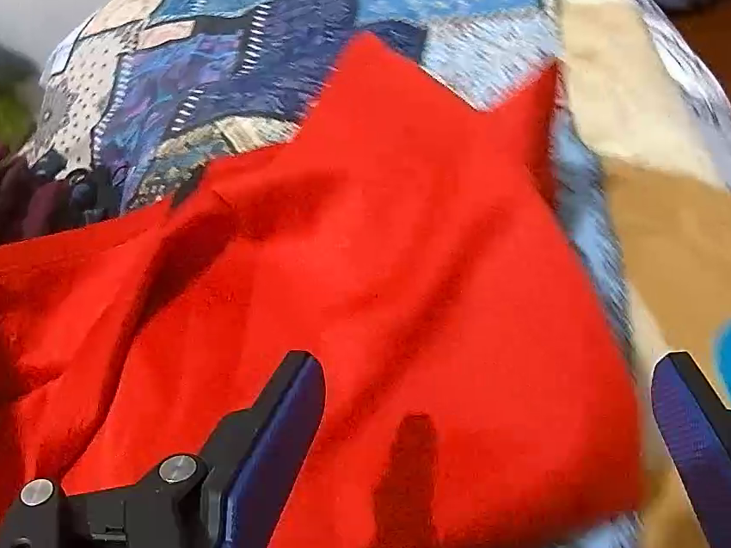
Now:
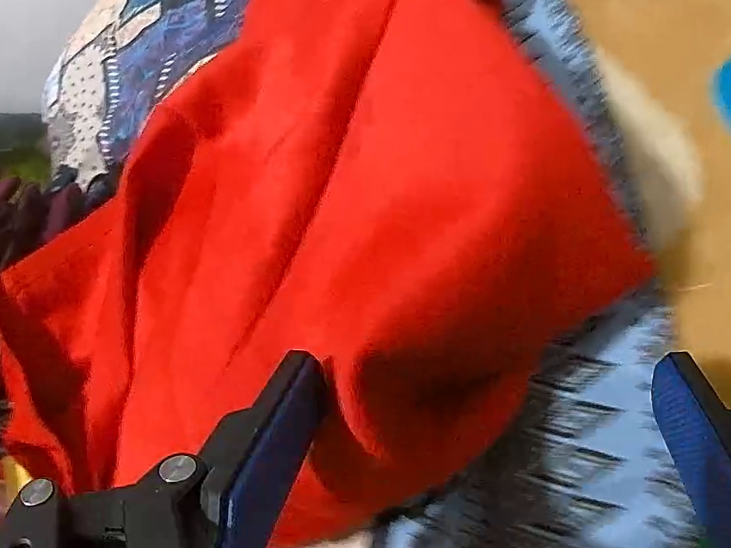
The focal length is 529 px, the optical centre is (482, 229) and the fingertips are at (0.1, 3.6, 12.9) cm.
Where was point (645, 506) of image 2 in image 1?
out of view
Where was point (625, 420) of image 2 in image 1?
out of view
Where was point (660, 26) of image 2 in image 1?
[684, 270]
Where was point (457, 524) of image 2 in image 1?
out of view
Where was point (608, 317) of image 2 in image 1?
[599, 520]
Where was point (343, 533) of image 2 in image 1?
out of view
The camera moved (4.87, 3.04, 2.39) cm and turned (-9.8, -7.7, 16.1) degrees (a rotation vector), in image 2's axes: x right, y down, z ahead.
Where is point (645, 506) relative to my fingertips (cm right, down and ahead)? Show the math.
In image 1: out of view, so can't triangulate
Depth by eye ≈ 11.1 cm
Right of the camera ≈ 3.9 cm
Down from the camera ≈ 6.7 cm
Offset = (right, down, depth) − fingertips = (3.9, 6.7, 11.1) − (0.1, 3.6, 12.9) = (3.8, 3.1, -1.8) cm
Would closing now pinch that exact spot? no
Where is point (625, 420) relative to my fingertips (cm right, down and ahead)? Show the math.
In image 1: out of view, so can't triangulate
Depth by eye ≈ 12.8 cm
Right of the camera ≈ 3.7 cm
Down from the camera ≈ 5.0 cm
Offset = (right, down, depth) − fingertips = (3.7, 5.0, 12.8) − (0.1, 3.6, 12.9) = (3.6, 1.4, -0.1) cm
Would closing now pinch that exact spot? maybe
